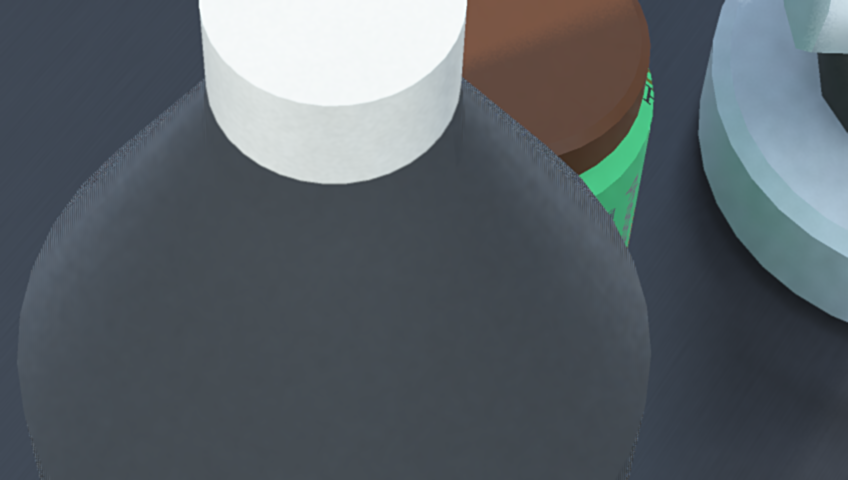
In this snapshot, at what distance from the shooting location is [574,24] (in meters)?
0.512

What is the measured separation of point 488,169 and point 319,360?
0.103 ft

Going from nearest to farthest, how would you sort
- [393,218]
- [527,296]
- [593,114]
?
[393,218]
[527,296]
[593,114]

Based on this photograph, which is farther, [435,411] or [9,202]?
[9,202]

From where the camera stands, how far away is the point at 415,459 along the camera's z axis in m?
0.312

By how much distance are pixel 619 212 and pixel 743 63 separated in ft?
0.321

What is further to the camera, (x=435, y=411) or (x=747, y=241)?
(x=747, y=241)

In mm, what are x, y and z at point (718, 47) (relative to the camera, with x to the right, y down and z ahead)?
(73, -48, 621)

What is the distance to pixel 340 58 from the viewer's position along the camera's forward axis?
0.903 feet

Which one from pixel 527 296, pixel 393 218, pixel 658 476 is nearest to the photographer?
pixel 393 218

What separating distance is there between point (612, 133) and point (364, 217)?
0.218m

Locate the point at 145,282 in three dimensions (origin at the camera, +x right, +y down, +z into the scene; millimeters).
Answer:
(-35, 5, 311)

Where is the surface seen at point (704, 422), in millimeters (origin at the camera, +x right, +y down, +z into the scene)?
(68, 44, 603)

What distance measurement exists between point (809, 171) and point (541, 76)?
0.387ft

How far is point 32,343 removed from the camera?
13.35 inches

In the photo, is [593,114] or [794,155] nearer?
[593,114]

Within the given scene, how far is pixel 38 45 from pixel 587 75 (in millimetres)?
202

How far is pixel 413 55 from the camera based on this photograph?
27.6 centimetres

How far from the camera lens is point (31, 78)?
0.649 m

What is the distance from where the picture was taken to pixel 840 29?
526 mm

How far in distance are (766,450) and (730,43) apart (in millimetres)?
101

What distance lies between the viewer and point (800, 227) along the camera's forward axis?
0.596 meters

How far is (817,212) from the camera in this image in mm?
593
